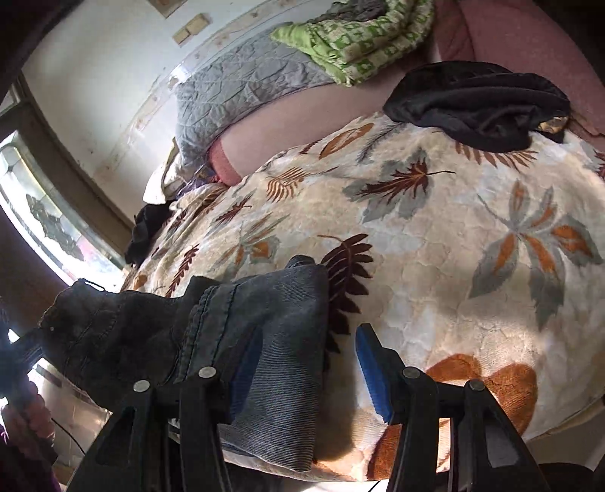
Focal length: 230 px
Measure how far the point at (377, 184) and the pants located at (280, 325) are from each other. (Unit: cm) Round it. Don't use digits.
Twenty-three centimetres.
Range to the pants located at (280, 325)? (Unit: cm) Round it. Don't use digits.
Nineteen centimetres.
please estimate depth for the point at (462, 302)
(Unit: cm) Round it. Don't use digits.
Fourteen centimetres.
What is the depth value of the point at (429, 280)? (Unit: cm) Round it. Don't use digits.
Seventeen centimetres.
